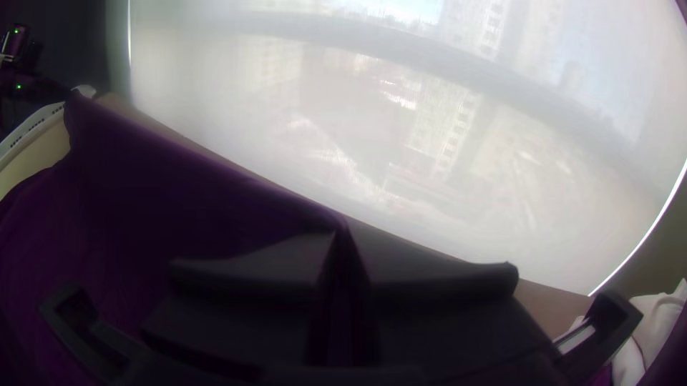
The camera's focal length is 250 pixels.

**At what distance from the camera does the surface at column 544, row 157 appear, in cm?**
32.6

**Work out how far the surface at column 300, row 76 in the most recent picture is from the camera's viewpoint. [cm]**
47.2

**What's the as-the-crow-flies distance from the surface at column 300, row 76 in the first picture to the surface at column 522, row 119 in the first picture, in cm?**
42.3

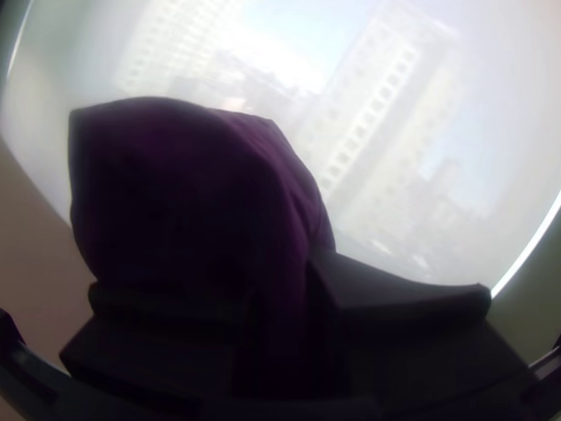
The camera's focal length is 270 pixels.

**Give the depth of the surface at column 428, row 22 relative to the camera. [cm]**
37.0

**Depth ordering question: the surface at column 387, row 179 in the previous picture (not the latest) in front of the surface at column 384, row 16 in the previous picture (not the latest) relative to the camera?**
no

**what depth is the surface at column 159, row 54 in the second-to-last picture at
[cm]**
61.2

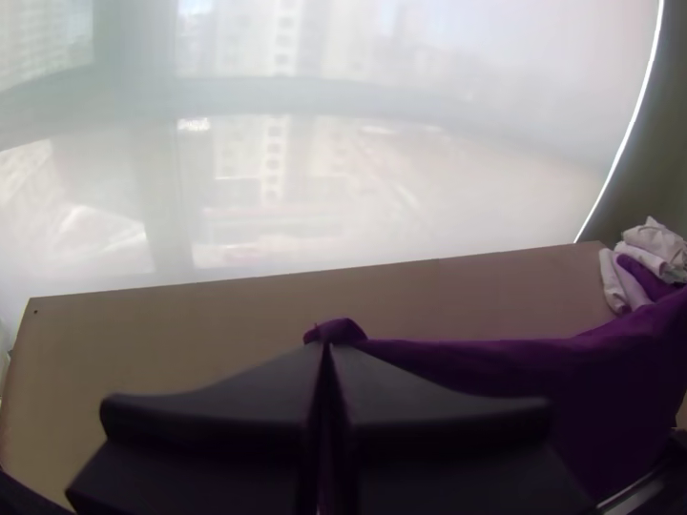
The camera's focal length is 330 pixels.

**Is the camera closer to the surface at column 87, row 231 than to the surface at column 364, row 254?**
yes

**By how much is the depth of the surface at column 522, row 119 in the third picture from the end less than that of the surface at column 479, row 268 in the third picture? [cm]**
18.0

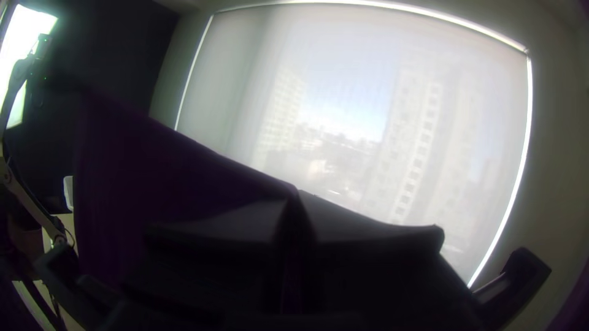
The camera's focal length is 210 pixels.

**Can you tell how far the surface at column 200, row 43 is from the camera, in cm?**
127.4

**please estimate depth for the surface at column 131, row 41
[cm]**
117.9

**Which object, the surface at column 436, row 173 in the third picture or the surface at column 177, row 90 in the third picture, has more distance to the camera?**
surface at column 436, row 173 in the third picture

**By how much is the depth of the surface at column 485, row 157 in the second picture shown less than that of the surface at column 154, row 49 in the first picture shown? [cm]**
17.6

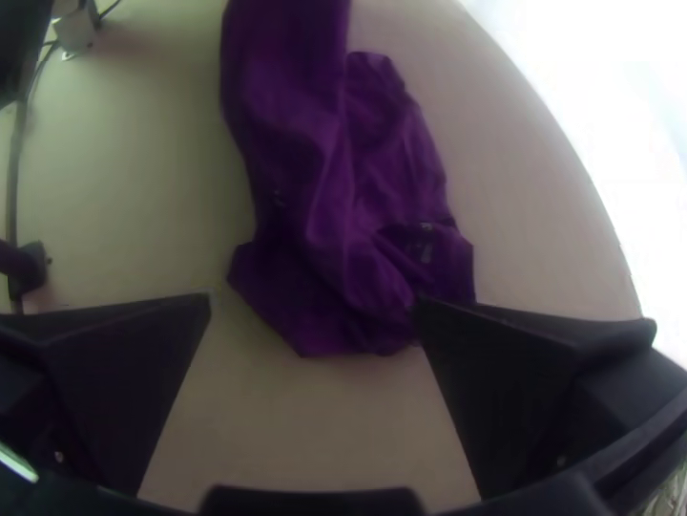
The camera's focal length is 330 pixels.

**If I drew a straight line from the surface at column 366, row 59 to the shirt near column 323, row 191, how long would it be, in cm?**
18.9

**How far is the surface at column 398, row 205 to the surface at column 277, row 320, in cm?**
14.2

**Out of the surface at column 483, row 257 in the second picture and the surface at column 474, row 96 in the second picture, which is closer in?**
surface at column 474, row 96 in the second picture

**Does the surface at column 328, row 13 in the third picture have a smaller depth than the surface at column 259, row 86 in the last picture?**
no

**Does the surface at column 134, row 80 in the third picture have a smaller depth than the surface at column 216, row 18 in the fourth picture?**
yes

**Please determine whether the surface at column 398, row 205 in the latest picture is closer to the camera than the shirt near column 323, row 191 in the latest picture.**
no

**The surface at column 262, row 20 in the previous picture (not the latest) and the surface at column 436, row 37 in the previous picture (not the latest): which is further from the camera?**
surface at column 262, row 20 in the previous picture (not the latest)

